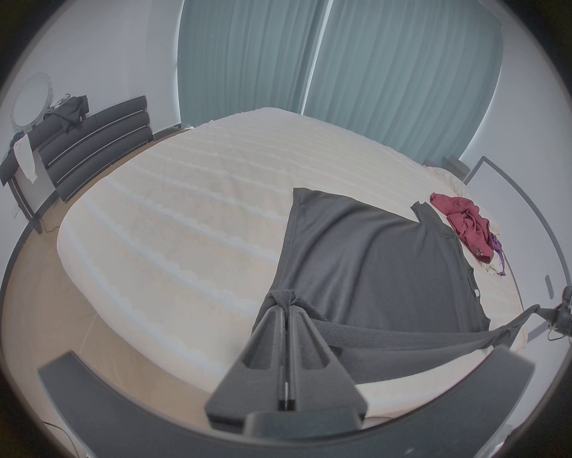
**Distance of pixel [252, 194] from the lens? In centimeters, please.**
I'd say 30.7cm.

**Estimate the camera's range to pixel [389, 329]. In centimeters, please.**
Looks like 16.9cm.

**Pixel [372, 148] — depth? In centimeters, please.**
It's about 82.8cm away.

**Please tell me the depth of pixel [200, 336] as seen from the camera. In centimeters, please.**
It's about 13.6cm away.

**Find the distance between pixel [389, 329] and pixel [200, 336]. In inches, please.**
9.6in or so.

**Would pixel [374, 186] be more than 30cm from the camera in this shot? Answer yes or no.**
Yes.

